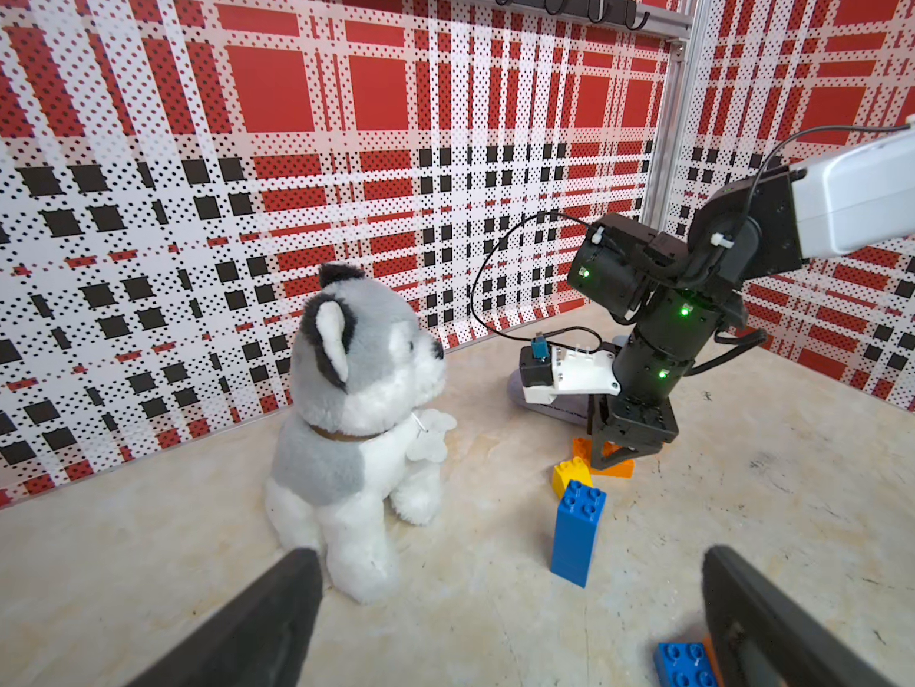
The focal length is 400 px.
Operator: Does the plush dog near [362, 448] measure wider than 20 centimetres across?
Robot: No.
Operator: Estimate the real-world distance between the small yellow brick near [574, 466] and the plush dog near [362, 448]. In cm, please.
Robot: 21.2 centimetres.
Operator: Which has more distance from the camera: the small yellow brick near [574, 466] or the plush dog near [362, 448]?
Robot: The small yellow brick.
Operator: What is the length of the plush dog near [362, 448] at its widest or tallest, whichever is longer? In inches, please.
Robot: 8.8 inches.
